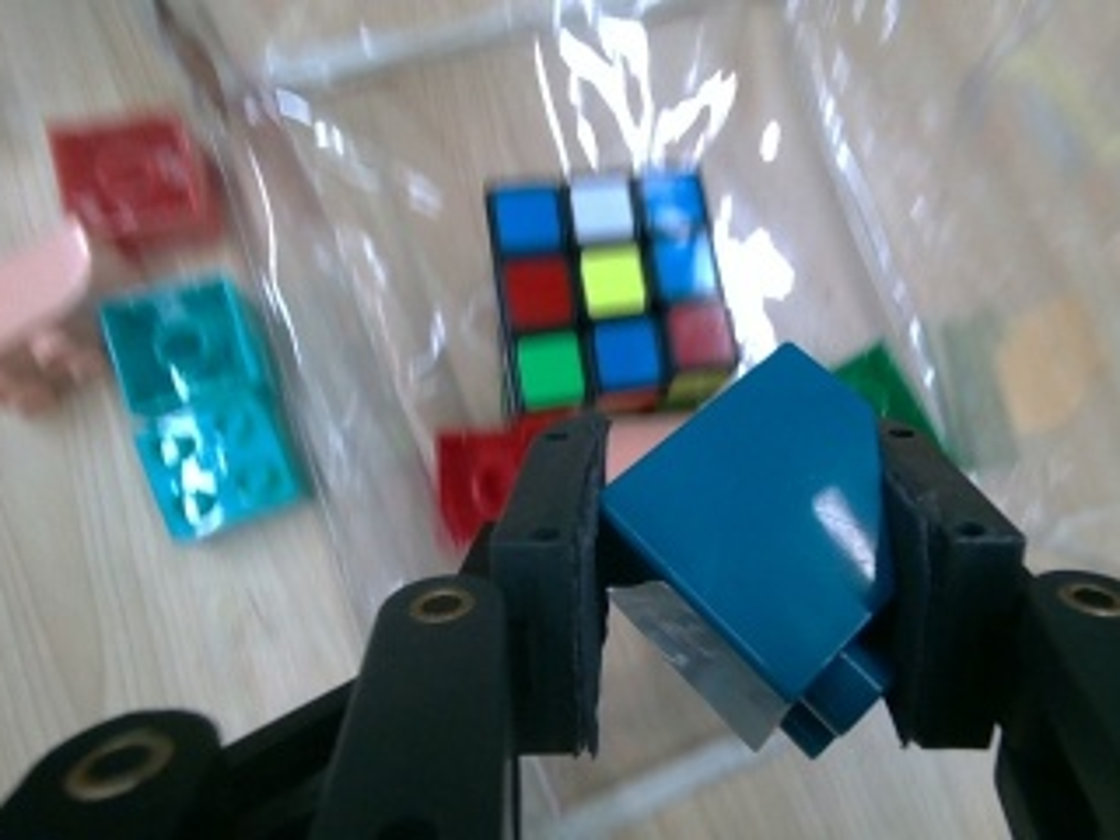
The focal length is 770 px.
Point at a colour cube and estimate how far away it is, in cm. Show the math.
Pixel: (610, 292)
Edge pixels: (600, 175), (626, 408)
Span in pixels = sqrt((626 - 600)**2 + (408 - 175)**2) = 234 px
True span ~ 5.7 cm
Distance from the camera = focal length * true span / span in pixels = 770 * 5.7 / 234 = 18.8 cm
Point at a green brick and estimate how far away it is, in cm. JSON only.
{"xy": [880, 376], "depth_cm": 23.3}
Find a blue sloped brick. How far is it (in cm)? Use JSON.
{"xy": [743, 533], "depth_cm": 8.5}
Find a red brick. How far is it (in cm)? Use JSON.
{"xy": [477, 477], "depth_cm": 20.6}
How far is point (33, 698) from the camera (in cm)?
19.5
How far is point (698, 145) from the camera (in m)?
0.260
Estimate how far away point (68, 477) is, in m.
0.205
